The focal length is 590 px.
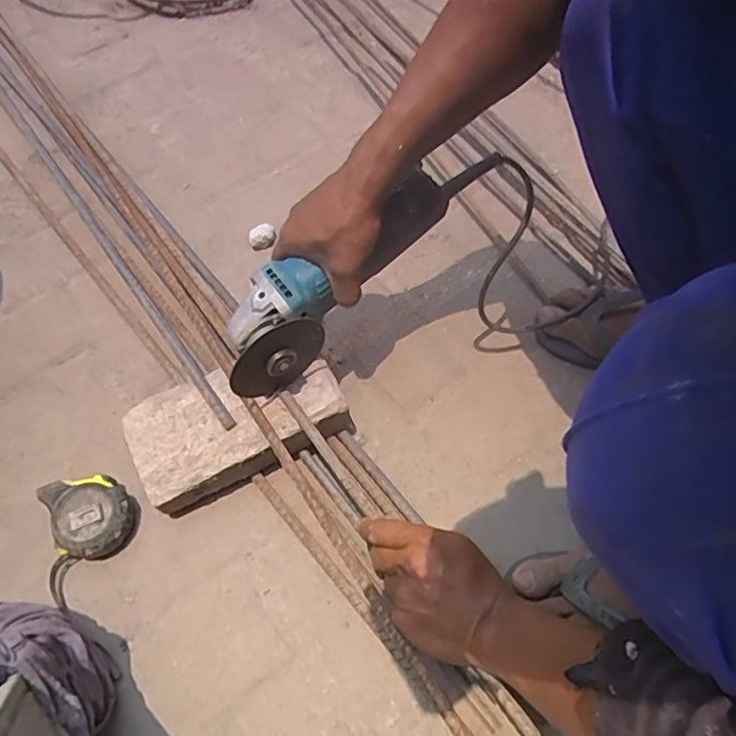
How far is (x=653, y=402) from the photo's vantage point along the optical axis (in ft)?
0.649

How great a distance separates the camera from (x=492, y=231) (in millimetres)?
768

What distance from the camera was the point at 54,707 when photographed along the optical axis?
0.409 meters

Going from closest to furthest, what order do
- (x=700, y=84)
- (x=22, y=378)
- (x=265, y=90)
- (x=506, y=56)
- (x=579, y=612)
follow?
(x=700, y=84) < (x=506, y=56) < (x=579, y=612) < (x=22, y=378) < (x=265, y=90)

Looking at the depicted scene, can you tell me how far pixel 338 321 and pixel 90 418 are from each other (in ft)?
0.967

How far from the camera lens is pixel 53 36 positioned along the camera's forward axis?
99.9 centimetres

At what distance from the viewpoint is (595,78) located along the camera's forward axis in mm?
375

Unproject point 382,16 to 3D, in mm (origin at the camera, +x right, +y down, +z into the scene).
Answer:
(26, -626, 1044)

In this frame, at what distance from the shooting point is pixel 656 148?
1.229 feet

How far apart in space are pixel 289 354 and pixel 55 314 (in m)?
0.364

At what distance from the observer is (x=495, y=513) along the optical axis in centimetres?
59.2

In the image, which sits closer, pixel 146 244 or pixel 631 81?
pixel 631 81

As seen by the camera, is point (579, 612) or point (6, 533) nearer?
point (579, 612)

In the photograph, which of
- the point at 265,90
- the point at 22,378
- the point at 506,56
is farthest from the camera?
the point at 265,90

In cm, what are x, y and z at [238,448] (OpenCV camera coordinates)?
(-12.4, 7.7, 56.0)

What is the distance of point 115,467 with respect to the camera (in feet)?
1.999

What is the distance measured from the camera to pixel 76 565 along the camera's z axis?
1.858 feet

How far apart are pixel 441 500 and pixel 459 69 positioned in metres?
0.395

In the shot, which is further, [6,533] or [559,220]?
[559,220]

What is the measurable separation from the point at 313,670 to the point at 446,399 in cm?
29.9

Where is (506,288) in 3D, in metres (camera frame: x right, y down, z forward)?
(0.170, -0.098, 0.718)

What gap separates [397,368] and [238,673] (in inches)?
13.64

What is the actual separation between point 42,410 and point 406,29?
2.821 feet
